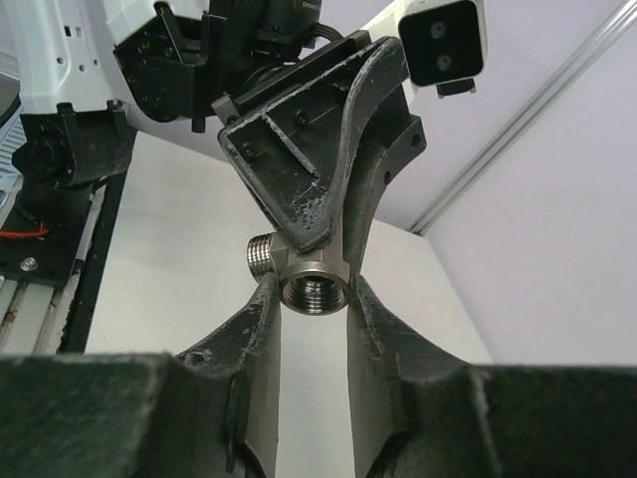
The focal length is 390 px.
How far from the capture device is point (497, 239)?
83.8cm

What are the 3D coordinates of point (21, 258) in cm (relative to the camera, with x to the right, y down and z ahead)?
(-29.7, 1.9, 38.1)

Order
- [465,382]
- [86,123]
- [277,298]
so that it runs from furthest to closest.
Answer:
[86,123], [277,298], [465,382]

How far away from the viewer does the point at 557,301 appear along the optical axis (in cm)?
70.1

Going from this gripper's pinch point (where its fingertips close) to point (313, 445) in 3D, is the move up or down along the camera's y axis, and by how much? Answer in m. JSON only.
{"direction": "down", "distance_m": 0.211}

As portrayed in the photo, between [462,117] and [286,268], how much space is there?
81.2cm

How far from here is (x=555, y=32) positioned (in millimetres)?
735

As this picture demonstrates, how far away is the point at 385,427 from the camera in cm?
6.4

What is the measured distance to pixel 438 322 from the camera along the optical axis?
752 mm

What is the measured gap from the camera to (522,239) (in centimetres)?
79.2

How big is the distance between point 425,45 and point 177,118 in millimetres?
178

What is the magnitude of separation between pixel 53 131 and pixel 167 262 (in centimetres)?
19.7

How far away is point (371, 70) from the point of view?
0.179 metres

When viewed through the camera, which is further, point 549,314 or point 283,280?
point 549,314

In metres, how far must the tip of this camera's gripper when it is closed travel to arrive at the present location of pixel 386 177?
0.083

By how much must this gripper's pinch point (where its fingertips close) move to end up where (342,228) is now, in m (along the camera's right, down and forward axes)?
(0.011, -0.021, 0.015)

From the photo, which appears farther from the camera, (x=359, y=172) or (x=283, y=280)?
(x=359, y=172)

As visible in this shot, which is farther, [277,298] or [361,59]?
[361,59]

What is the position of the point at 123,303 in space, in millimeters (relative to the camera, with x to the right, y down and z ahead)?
(-215, 70, 420)

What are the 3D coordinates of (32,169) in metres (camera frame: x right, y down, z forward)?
(-0.273, -0.065, 0.362)

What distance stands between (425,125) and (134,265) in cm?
63.8

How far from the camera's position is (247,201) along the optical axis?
67.8cm

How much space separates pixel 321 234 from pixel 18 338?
0.353 m

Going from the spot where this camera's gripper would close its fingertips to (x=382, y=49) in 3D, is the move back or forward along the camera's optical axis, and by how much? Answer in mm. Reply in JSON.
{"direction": "forward", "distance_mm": 34}

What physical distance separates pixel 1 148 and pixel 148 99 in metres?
0.319

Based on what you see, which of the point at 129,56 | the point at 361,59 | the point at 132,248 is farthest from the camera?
the point at 132,248

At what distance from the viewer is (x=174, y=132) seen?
726 mm
